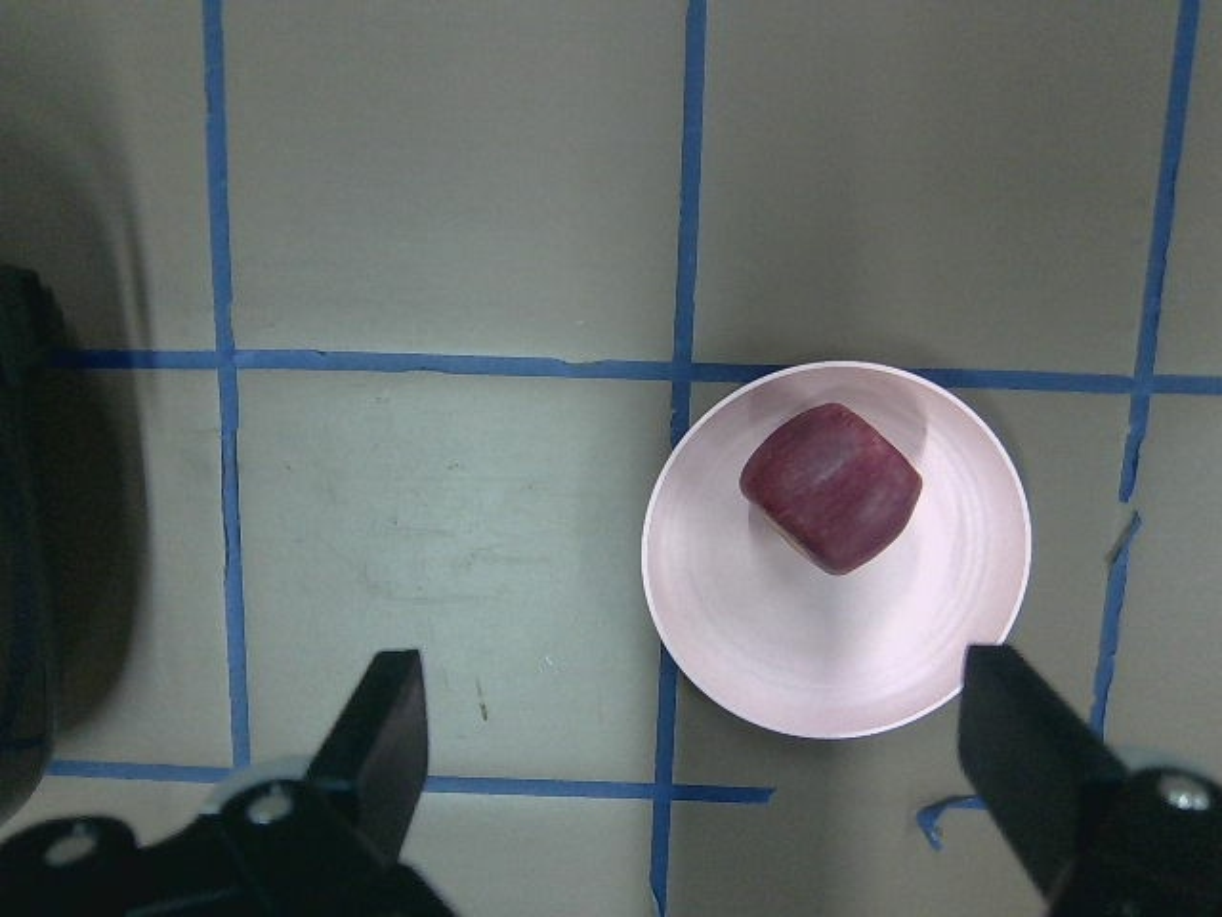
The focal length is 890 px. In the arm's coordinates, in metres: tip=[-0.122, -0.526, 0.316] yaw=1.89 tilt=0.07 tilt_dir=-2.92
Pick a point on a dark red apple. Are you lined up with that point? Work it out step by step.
Dark red apple: at (833, 486)
Spot straight below the gripper: (658, 447)
Error right in the picture ≈ 0.078 m
Error up in the picture ≈ -0.010 m
Picture right, in the arm's axes = (cos(yaw), sin(yaw)) = (cos(1.89), sin(1.89)) = (-0.314, 0.949)
Picture up, in the arm's axes = (-sin(yaw), cos(yaw)) = (-0.949, -0.314)
Move = error right × picture right + error up × picture up = 0.078 × (-0.314, 0.949) + (-0.010) × (-0.949, -0.314) = (-0.015, 0.077) m
Target = tip + move = (-0.122, -0.526) + (-0.015, 0.077) = (-0.137, -0.449) m
Distance to move = √((-0.015)² + 0.077²) = 0.078 m
Lined up (within 0.02 m)? 0.078 ≥ 0.02, so no
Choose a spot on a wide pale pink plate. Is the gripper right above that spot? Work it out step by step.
Wide pale pink plate: at (804, 650)
Spot straight below the gripper: (658, 447)
Error right in the picture ≈ 0.078 m
Error up in the picture ≈ -0.113 m
Picture right, in the arm's axes = (cos(yaw), sin(yaw)) = (cos(1.89), sin(1.89)) = (-0.314, 0.949)
Picture up, in the arm's axes = (-sin(yaw), cos(yaw)) = (-0.949, -0.314)
Move = error right × picture right + error up × picture up = 0.078 × (-0.314, 0.949) + (-0.113) × (-0.949, -0.314) = (0.083, 0.110) m
Target = tip + move = (-0.122, -0.526) + (0.083, 0.110) = (-0.039, -0.416) m
Distance to move = √(0.083² + 0.110²) = 0.138 m
Lined up (within 0.02 m)? 0.138 ≥ 0.02, so no
